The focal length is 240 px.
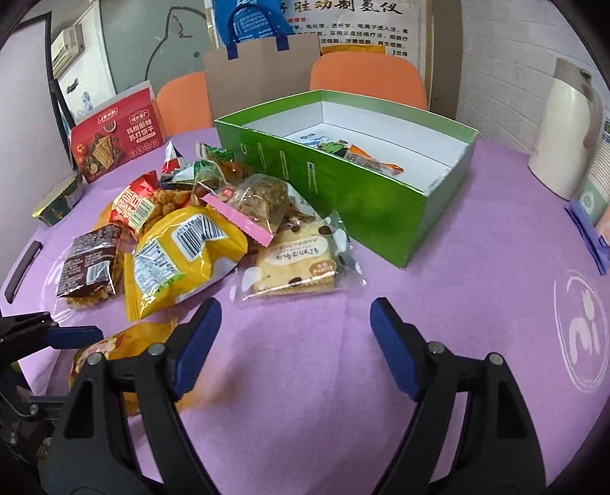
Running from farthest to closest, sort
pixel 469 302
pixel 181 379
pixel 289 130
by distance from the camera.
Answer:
pixel 289 130 → pixel 469 302 → pixel 181 379

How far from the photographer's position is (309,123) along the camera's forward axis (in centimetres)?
38.0

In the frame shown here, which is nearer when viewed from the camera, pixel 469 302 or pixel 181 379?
pixel 181 379

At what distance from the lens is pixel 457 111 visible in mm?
728

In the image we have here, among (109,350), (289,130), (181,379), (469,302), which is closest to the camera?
(181,379)

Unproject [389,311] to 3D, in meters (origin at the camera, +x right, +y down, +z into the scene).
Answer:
(0.044, 0.033, 0.098)

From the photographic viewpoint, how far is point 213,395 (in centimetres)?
11.2

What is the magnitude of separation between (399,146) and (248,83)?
625 millimetres

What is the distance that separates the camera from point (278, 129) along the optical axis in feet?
1.13

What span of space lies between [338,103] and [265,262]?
12.47 inches

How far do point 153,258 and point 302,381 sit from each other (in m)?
0.13

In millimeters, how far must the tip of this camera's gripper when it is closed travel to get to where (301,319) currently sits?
23

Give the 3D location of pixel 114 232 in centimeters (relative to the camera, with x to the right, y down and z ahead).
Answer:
(-18.6, -0.8, 19.1)

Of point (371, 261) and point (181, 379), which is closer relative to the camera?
point (181, 379)

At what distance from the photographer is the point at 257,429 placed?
0.318ft

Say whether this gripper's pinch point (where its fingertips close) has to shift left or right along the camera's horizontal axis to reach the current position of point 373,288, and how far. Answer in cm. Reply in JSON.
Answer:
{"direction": "right", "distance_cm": 5.5}

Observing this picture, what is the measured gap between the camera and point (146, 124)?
395 mm

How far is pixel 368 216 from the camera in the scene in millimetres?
160

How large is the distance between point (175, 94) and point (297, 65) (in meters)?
0.53

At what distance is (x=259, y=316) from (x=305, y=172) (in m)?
0.12

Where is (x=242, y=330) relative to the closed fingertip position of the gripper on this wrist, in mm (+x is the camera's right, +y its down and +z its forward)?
(-35, 23, 14)

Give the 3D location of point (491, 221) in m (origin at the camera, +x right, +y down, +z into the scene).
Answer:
(0.211, -0.019, 0.185)

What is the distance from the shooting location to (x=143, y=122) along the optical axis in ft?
1.27

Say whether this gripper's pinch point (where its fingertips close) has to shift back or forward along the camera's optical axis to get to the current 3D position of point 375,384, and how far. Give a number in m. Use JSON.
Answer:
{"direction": "back", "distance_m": 0.020}

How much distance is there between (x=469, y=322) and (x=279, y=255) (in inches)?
5.85

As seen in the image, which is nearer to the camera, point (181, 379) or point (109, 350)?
point (181, 379)

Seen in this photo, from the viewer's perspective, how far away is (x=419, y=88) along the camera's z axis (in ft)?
1.66
